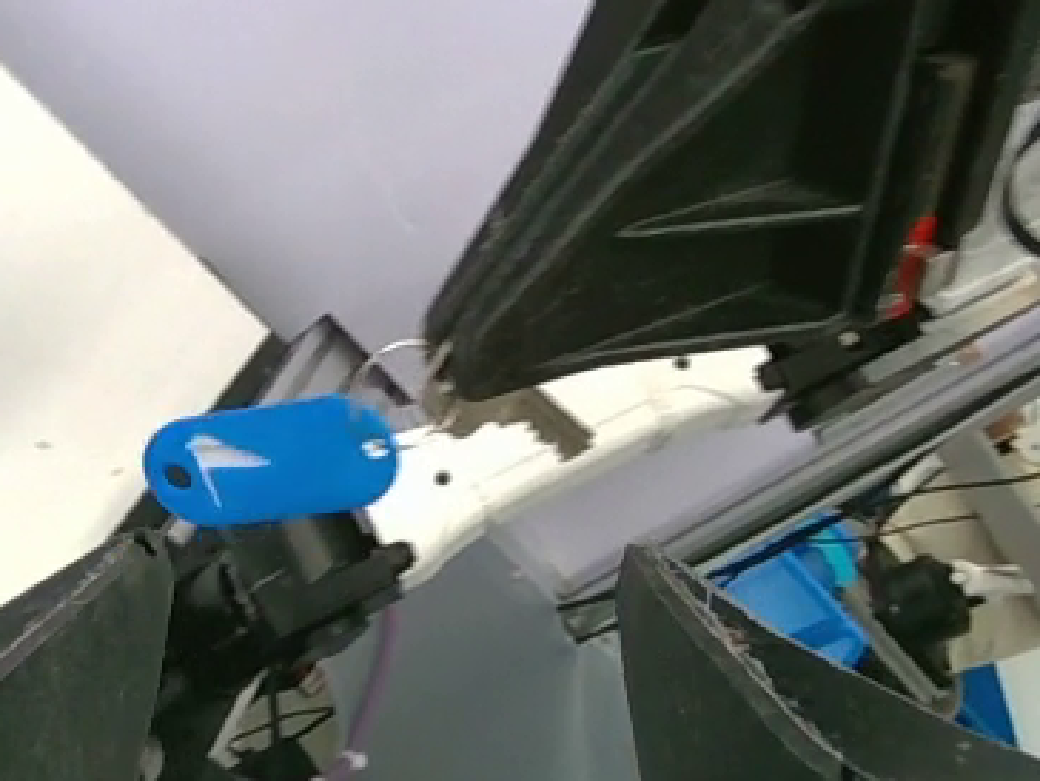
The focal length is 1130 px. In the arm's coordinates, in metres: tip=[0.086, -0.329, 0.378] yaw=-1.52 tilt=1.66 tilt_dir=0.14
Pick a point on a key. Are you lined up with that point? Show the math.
Key: at (460, 420)
Spot straight below the gripper: below the image
Error right in the image ≈ 0.018 m
Error up in the image ≈ 0.045 m
Image right, in the arm's axes = (cos(yaw), sin(yaw)) = (cos(-1.52), sin(-1.52)) = (0.051, -0.999)
Image up, in the arm's axes = (-sin(yaw), cos(yaw)) = (0.999, 0.051)
Move = error right * image right + error up * image up = 0.018 * (0.051, -0.999) + 0.045 * (0.999, 0.051) = (0.046, -0.016) m
New position = tip + move = (0.086, -0.329) + (0.046, -0.016) = (0.132, -0.345) m
Length of the move = sqrt(0.046^2 + (-0.016)^2) = 0.049 m
Lined up (within 0.02 m)? 0.049 >= 0.02, so no
